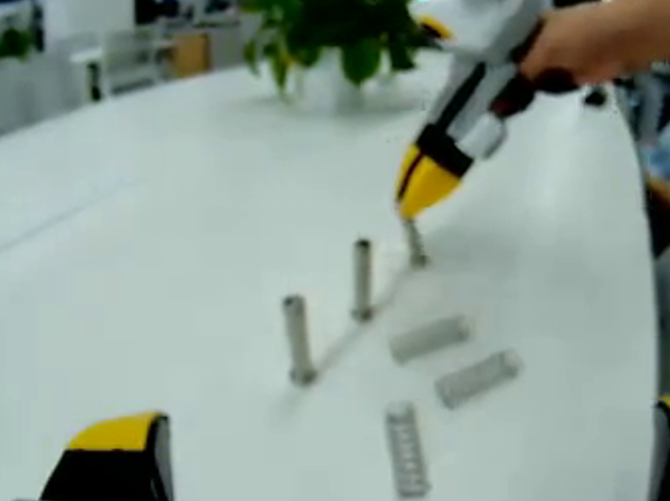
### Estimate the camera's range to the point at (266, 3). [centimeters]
72.6

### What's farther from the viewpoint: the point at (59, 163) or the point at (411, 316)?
point at (59, 163)

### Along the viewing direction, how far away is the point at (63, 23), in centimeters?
374.7

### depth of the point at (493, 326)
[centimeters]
27.7

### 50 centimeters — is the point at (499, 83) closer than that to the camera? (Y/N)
Y

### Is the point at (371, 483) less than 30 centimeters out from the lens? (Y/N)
Y

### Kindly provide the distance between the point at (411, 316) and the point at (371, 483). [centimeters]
13.1

